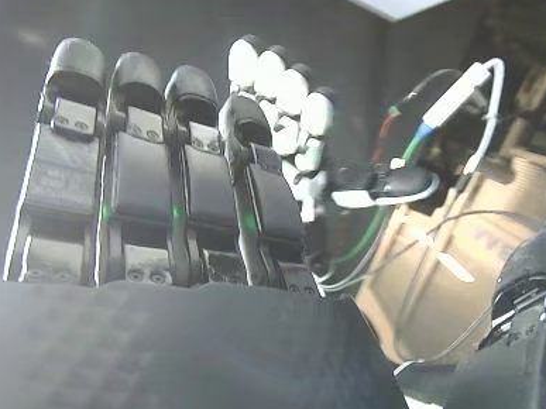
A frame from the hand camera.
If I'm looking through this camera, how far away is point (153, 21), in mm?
Around 849 mm

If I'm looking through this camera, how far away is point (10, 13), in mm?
Around 762 mm

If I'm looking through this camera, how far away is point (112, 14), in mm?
Around 820 mm

